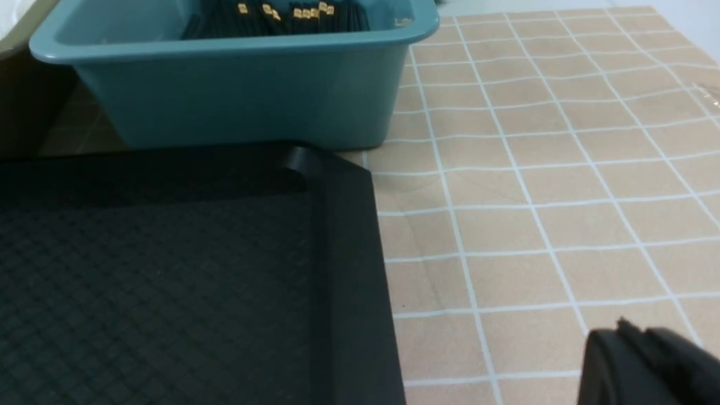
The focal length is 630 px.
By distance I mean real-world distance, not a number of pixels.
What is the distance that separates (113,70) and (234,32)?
20.4cm

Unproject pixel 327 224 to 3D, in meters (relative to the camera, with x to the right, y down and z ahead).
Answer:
(-0.016, 0.011, 0.317)

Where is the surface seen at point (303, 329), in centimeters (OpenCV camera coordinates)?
(-2.7, 6.0, 29.9)

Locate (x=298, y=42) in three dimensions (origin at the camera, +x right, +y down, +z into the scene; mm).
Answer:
(-33, -87, 349)

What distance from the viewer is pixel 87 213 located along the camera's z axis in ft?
1.23

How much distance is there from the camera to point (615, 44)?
1.777 ft

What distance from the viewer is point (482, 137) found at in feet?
1.42

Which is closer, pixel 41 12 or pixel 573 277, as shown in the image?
pixel 573 277

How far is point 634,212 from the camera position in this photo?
0.36 metres

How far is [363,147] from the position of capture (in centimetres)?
42.9

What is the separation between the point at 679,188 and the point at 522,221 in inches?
4.13

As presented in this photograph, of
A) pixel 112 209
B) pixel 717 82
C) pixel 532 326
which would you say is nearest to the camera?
pixel 532 326

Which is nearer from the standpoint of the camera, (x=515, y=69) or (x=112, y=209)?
(x=112, y=209)

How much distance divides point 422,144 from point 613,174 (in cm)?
12.6

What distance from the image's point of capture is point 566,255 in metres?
0.33

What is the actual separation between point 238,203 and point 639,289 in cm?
22.7

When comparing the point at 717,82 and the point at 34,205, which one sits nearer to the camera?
the point at 34,205

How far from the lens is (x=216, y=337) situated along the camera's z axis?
0.973ft

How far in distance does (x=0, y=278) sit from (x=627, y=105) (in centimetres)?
41.5

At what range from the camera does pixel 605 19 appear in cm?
58.2

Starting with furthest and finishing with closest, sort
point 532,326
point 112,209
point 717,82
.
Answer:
point 717,82, point 112,209, point 532,326

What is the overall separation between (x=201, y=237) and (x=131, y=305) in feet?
0.18

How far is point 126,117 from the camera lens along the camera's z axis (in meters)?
0.39
